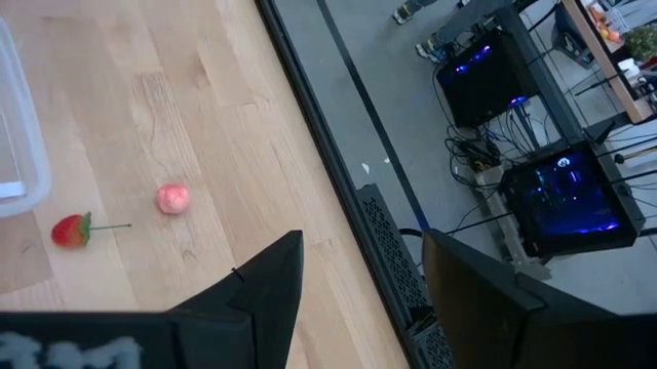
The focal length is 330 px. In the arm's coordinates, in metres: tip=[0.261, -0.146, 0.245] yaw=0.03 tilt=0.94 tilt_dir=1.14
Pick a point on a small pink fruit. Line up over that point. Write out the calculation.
Small pink fruit: at (171, 198)
Where the gripper would land: (194, 306)
Offset right in the image ≈ -0.041 m
Offset up in the image ≈ 0.092 m
Image right, in the arm's axes = (cos(yaw), sin(yaw)) = (cos(0.03), sin(0.03)) = (1.000, 0.030)
Image up, in the arm's axes = (-sin(yaw), cos(yaw)) = (-0.030, 1.000)
Move = offset right * image right + offset up * image up = -0.041 * (1.000, 0.030) + 0.092 * (-0.030, 1.000) = (-0.044, 0.091) m
New position = tip + move = (0.261, -0.146) + (-0.044, 0.091) = (0.217, -0.055) m
Length of the move = sqrt((-0.044)^2 + 0.091^2) = 0.101 m
Lined up before moving (within 0.02 m)? 0.101 >= 0.02, so no
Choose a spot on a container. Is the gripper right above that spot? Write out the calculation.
Container: at (26, 180)
Where the gripper would land: (194, 306)
Offset right in the image ≈ -0.140 m
Offset up in the image ≈ 0.074 m
Image right, in the arm's axes = (cos(yaw), sin(yaw)) = (cos(0.03), sin(0.03)) = (1.000, 0.030)
Image up, in the arm's axes = (-sin(yaw), cos(yaw)) = (-0.030, 1.000)
Move = offset right * image right + offset up * image up = -0.140 * (1.000, 0.030) + 0.074 * (-0.030, 1.000) = (-0.142, 0.070) m
New position = tip + move = (0.261, -0.146) + (-0.142, 0.070) = (0.119, -0.076) m
Length of the move = sqrt((-0.142)^2 + 0.070^2) = 0.158 m
Lined up (within 0.02 m)? 0.158 >= 0.02, so no
